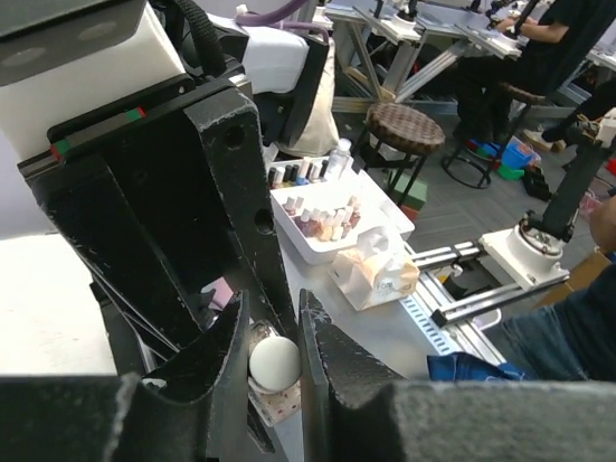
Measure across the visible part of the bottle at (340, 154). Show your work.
Physical span ≈ 9.4 cm
Edges: (328, 180), (347, 140)
Span in pixels = √((347 − 328)² + (180 − 140)²) = 44 px
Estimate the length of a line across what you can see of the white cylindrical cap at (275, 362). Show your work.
Physical span ≈ 1.6 cm
Edges: (275, 337), (275, 392)
Span in pixels = 392 − 337 = 55 px
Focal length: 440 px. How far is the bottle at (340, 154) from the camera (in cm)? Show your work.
Distance = focal length × physical span ÷ span in pixels = 440 × 9.4 ÷ 44 = 94.0 cm
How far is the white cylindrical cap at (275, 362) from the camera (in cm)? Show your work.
Distance = focal length × physical span ÷ span in pixels = 440 × 1.6 ÷ 55 = 12.8 cm
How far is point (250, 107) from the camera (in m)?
0.140
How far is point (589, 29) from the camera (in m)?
2.161
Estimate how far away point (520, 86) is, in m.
2.468
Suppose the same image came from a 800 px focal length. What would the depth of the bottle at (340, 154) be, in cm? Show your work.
Distance = focal length × physical span ÷ span in pixels = 800 × 9.4 ÷ 44 = 170.9 cm
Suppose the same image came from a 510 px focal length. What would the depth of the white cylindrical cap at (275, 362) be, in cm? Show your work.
Distance = focal length × physical span ÷ span in pixels = 510 × 1.6 ÷ 55 = 14.8 cm
